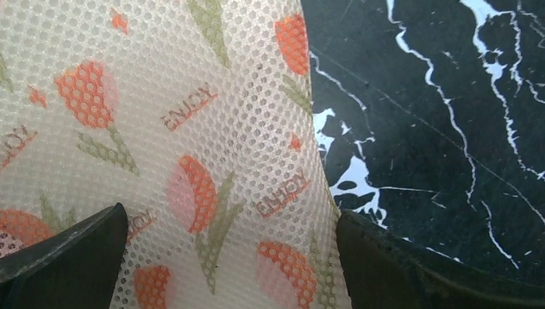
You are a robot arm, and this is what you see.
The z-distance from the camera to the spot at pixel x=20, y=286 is 2.7 in.
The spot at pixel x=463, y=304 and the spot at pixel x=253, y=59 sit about 3.8 in from each other.
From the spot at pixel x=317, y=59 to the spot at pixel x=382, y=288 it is 4.2 in.
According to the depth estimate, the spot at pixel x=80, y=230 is 4.1 in from the camera.
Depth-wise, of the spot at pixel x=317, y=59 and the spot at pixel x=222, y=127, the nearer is the spot at pixel x=222, y=127.
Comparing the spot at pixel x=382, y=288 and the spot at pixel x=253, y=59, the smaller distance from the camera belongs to the spot at pixel x=382, y=288.
